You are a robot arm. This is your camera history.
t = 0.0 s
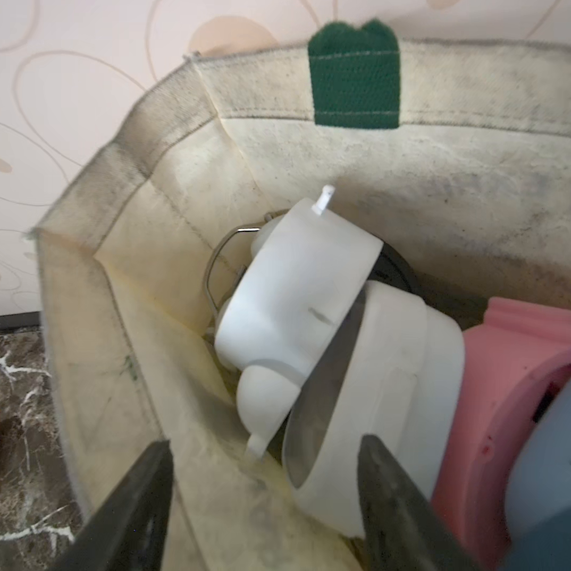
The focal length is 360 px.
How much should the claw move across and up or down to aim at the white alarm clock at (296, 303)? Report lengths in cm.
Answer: Right 1.2 cm, up 0.9 cm
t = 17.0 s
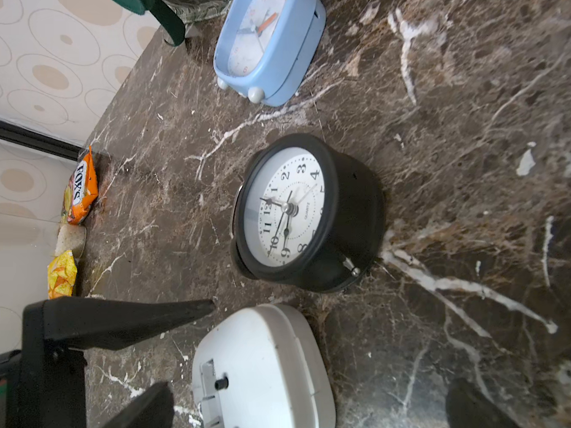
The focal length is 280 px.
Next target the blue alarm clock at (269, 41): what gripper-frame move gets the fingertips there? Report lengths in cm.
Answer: Left 3.2 cm, up 11.4 cm, forward 19.3 cm
